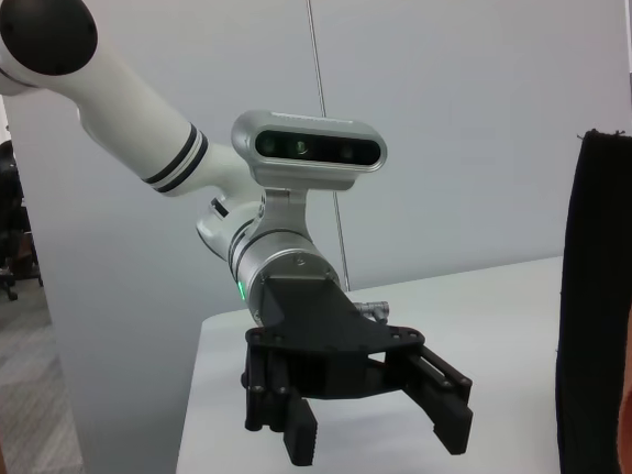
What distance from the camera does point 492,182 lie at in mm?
887

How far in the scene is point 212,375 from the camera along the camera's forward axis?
66.8cm

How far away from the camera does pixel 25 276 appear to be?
3.333 meters

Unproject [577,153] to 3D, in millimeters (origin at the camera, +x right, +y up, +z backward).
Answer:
(349, 112, -886)

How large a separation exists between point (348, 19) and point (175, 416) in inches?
22.73

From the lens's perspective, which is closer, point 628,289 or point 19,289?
point 628,289

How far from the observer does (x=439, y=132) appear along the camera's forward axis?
0.865 m

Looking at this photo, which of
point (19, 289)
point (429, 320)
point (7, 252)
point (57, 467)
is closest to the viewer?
point (429, 320)

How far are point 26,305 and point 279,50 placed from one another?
292.6 cm

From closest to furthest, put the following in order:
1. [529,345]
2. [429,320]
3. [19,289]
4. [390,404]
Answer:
1. [390,404]
2. [529,345]
3. [429,320]
4. [19,289]

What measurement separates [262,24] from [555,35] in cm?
37.4

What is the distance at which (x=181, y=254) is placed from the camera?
88.4 cm

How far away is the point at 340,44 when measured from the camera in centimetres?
82.8

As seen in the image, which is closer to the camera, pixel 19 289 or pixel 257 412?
pixel 257 412

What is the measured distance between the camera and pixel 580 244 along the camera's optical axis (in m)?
0.338

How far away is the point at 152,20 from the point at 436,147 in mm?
389

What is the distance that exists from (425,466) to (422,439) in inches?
1.45

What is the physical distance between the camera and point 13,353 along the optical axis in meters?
2.663

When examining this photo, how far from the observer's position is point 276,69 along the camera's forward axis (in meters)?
0.828

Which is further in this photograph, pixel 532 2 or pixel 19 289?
pixel 19 289

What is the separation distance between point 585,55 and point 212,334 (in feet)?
1.933

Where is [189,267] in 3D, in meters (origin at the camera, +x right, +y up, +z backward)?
(-0.168, -0.041, -0.887)

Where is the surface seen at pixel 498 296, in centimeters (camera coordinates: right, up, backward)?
(21.7, -7.1, -79.0)
